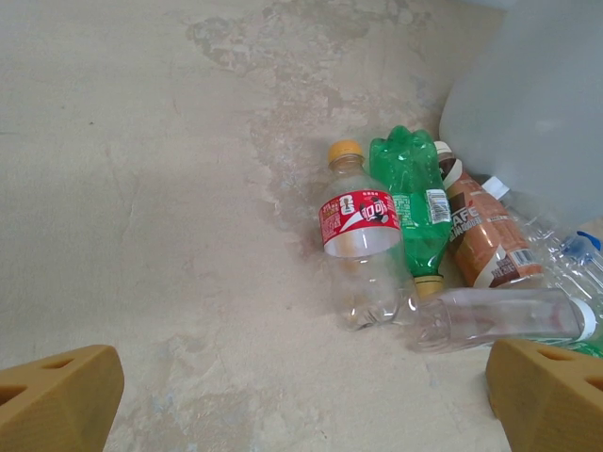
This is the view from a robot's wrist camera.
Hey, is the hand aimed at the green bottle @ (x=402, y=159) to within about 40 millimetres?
No

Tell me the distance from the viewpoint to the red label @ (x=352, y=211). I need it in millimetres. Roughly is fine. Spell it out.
Two hundred seventy millimetres

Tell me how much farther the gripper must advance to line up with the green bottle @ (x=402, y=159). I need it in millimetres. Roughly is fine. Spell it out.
Two hundred fifty-five millimetres

